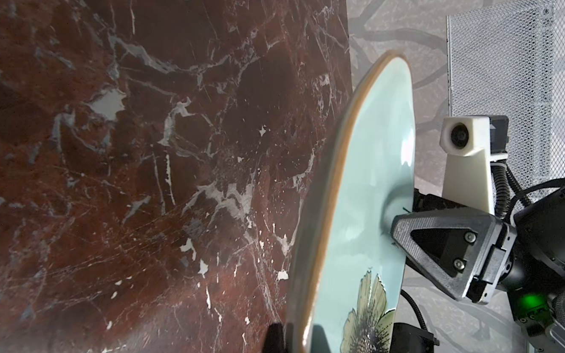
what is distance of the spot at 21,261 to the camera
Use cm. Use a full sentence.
The estimated depth of the spot at 21,261 from the camera is 13.5 centimeters.
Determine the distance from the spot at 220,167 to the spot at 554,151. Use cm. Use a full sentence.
As the crow flies, the spot at 220,167 to the spot at 554,151 is 63.4 centimeters.
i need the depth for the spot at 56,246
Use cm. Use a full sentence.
Measured from the camera, the spot at 56,246 is 14.6 centimeters away.
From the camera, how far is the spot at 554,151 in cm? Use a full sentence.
Looking through the camera, the spot at 554,151 is about 50.8 centimeters away.
